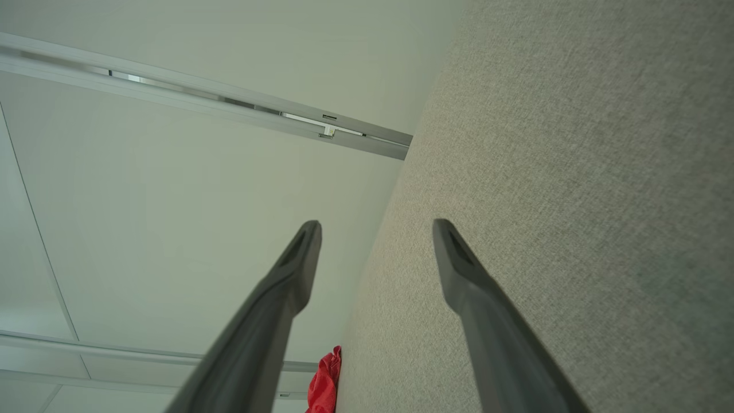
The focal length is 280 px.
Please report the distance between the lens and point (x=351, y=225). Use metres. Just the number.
0.805
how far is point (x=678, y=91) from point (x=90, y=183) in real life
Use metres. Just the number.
0.993
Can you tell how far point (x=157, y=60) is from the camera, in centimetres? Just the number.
57.6
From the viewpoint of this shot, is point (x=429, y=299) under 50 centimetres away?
yes
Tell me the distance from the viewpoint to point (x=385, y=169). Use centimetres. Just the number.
74.0
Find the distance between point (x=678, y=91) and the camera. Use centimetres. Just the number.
10.9
